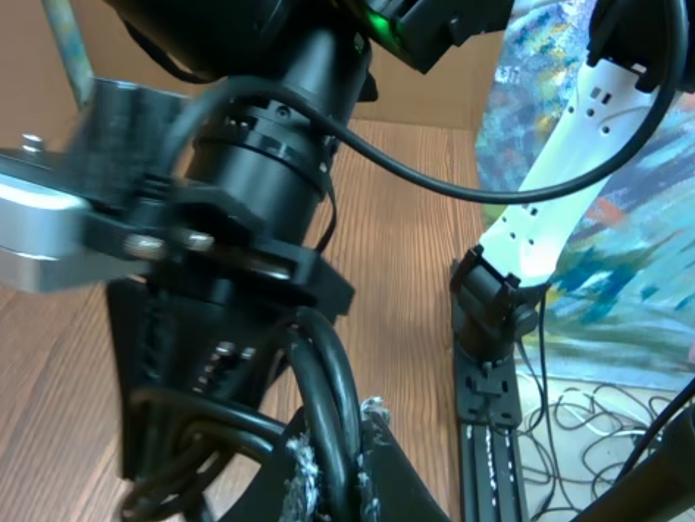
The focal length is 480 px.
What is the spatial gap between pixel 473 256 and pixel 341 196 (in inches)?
15.15

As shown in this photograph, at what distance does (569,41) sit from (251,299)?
2.982 feet

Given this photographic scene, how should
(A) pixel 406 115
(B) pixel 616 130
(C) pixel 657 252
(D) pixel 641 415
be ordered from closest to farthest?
(B) pixel 616 130 → (A) pixel 406 115 → (C) pixel 657 252 → (D) pixel 641 415

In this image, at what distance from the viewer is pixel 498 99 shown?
94.8 cm

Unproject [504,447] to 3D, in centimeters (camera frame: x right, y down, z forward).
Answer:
(16.3, 19.3, 49.2)

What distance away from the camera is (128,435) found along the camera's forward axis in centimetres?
17.5

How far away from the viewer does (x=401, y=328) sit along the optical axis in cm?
62.0

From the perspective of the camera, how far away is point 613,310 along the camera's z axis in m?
1.34

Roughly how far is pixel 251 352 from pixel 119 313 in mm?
50

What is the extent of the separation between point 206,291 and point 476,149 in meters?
0.95

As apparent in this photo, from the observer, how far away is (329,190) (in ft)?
0.72

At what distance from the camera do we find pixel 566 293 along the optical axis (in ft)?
4.30

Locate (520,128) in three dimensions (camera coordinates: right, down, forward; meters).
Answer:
(0.359, -0.274, 0.987)

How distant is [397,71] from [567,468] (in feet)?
3.93

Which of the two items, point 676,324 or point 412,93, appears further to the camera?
point 676,324

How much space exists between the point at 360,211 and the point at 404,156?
0.19 meters

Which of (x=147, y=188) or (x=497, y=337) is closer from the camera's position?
(x=147, y=188)

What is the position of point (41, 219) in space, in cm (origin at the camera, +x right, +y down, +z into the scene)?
(-6.9, -0.9, 10.7)

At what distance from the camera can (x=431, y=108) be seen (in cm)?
96.6

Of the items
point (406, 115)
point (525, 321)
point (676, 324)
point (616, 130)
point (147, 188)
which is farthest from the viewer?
point (676, 324)

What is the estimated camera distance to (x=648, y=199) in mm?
1070

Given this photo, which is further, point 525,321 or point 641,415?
point 641,415

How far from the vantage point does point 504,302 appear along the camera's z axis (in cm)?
44.4
